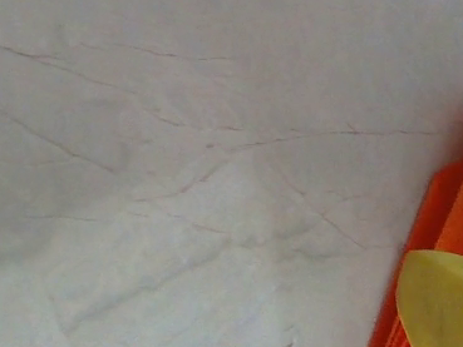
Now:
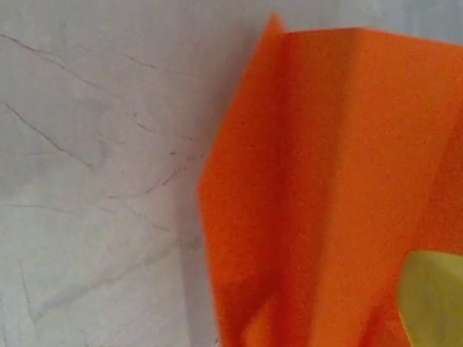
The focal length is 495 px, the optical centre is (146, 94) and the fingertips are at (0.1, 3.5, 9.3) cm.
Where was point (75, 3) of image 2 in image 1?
[72, 0]
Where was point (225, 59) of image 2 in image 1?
[263, 36]
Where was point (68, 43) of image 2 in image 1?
[68, 43]
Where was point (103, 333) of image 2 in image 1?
[149, 345]
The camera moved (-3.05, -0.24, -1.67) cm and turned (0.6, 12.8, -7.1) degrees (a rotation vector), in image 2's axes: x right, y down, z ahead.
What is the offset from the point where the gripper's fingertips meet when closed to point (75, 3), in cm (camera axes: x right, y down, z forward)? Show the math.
Same point in image 1: (72, 0)
Lens distortion: small
With the camera's turn undone = (72, 0) rotated by (-0.6, -12.8, 7.1) degrees = (-33, -16)
Shift in x = -33 - 75 = -108 px
Pixels from centre = -33 - 146 = -179 px
Depth = (focal length · move right - pixels from centre · move ahead) / shift = (495 · (-3.05) - (-179) · (-1.67)) / (-108) = (-1509.75 - 298.93) / (-108) = -1808.68 / (-108) = 16.7 cm
Right of the camera = (x - centre x) · depth / focal length = (75 - 146) · 16.7 / 495 = -2.4 cm
Down from the camera = (y - centre y) · depth / focal length = (3 - 94) · 16.7 / 495 = -3.1 cm
Offset = (right, down, depth) - fingertips = (-2.4, -3.1, 16.7) - (0.1, 3.5, 9.3) = (-2.5, -6.6, 7.4) cm
Between the fingers? no
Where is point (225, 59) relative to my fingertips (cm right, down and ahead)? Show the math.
Same point in image 1: (263, 36)
Lens distortion: small
With the camera's turn undone = (263, 36) rotated by (-0.6, -12.8, 7.1) degrees = (156, 51)
Shift in x = 156 - 225 = -69 px
Pixels from centre = 156 - 146 = 10 px
Depth = (focal length · move right - pixels from centre · move ahead) / shift = (495 · (-3.05) - 10 · (-1.67)) / (-69) = (-1509.75 - (-16.7)) / (-69) = -1493.05 / (-69) = 21.6 cm
Right of the camera = (x - centre x) · depth / focal length = (225 - 146) · 21.6 / 495 = 3.4 cm
Down from the camera = (y - centre y) · depth / focal length = (59 - 94) · 21.6 / 495 = -1.5 cm
Offset = (right, down, depth) - fingertips = (3.4, -1.5, 21.6) - (0.1, 3.5, 9.3) = (3.3, -5.0, 12.3) cm
Between the fingers? no
